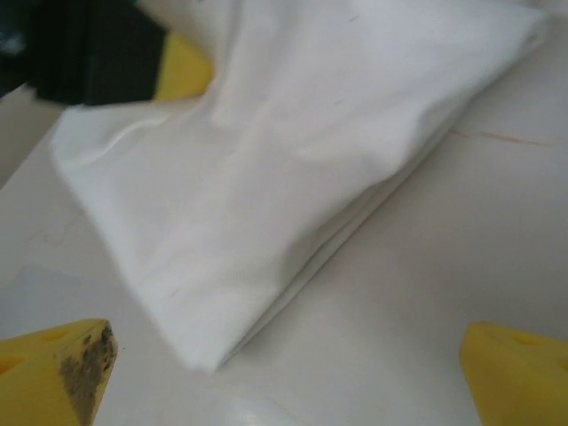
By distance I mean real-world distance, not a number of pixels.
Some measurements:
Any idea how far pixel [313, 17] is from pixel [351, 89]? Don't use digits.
two inches
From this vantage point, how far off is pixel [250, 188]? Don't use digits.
seven inches
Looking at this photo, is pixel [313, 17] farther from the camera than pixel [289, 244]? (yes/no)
yes
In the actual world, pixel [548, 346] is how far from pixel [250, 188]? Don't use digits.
five inches
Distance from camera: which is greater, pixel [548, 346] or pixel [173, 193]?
pixel [173, 193]
